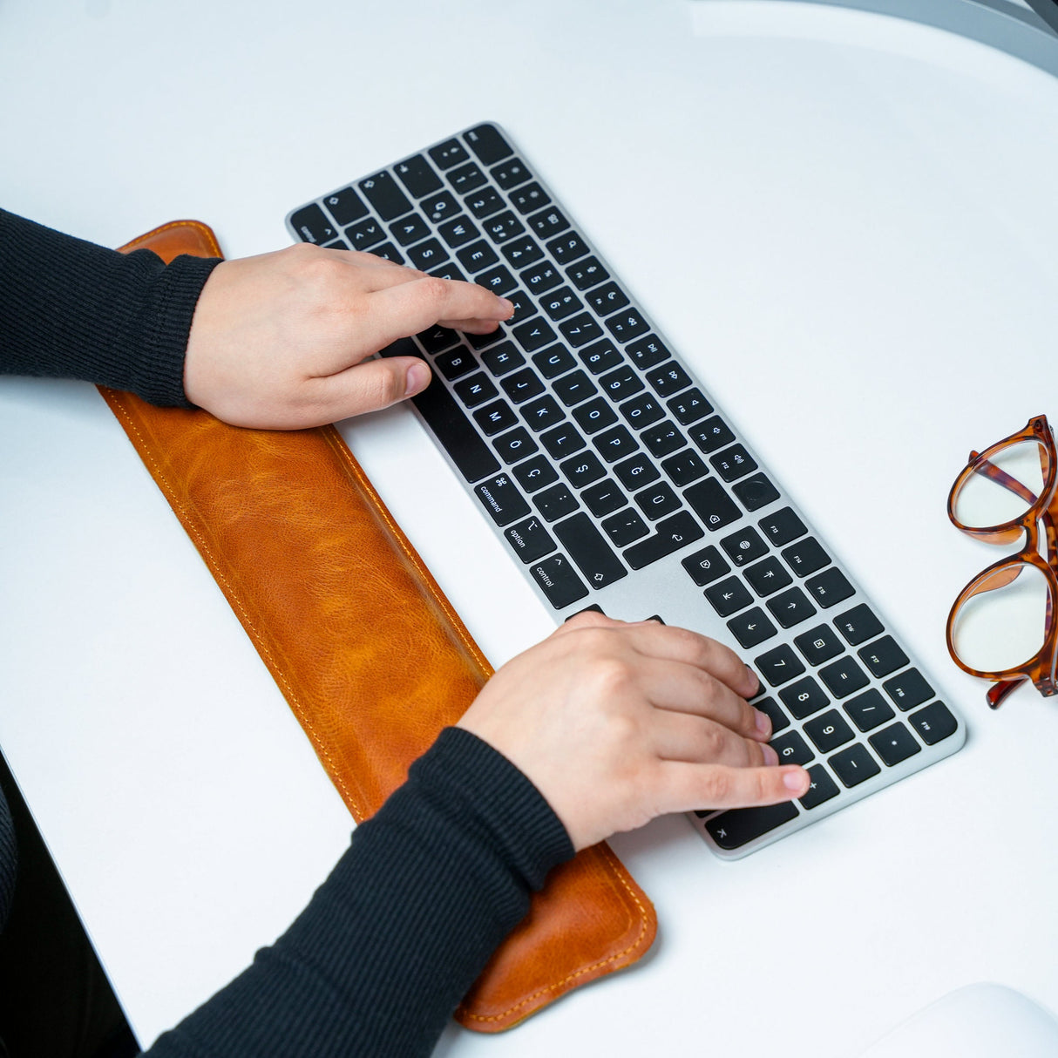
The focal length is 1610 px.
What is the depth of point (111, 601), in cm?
68.0
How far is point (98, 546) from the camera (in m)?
0.693
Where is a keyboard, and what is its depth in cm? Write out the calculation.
Position in the image: (636, 473)
Endpoints: (387, 166), (885, 785)
Size in the image = √((885 - 387)² + (785 - 166)²) = 794 px
True size ≈ 34.0 cm
Depth = focal length × true size / size in the image = 1610 × 34.0 / 794 = 68.9 cm
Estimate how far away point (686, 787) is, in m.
0.606
